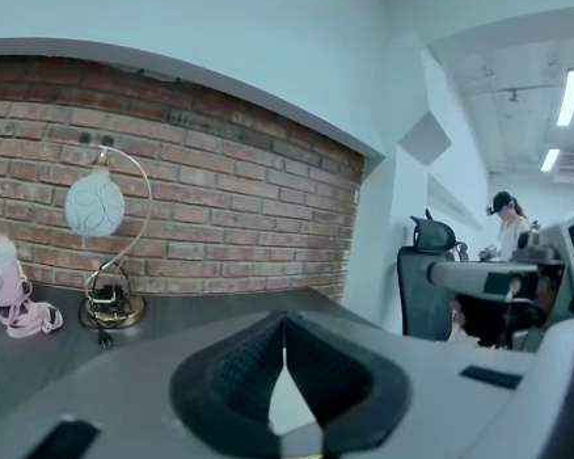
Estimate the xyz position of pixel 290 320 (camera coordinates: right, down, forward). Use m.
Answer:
(0.002, 0.049, 0.101)

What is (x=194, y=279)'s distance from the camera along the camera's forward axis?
2.008 ft

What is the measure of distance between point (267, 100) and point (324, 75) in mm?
267

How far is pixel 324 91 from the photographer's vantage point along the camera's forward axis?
2.029ft

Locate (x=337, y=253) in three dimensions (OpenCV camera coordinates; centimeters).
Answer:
(24.9, 12.1, 95.9)

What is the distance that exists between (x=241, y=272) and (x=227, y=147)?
0.438m

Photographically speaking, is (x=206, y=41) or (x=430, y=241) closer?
(x=206, y=41)

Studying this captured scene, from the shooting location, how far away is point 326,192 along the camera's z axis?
86.8cm

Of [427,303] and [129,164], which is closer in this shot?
[129,164]

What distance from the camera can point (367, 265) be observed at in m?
0.934

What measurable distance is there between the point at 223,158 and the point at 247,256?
13.85 inches

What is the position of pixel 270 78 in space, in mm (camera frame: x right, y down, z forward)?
(-50, -461, 504)

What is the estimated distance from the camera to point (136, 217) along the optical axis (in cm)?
49.3

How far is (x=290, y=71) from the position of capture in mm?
534

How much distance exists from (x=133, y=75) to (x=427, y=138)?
1262 mm

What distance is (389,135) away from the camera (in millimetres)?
839

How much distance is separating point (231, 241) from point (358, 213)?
659 millimetres

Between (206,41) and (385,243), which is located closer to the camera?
(206,41)

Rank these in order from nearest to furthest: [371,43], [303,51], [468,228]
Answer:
[303,51] < [371,43] < [468,228]

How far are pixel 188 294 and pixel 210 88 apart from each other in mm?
687

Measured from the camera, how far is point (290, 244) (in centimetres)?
79.8

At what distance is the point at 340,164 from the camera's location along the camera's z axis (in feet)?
2.919

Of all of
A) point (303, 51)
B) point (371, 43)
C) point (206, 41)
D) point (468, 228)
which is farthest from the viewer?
point (468, 228)
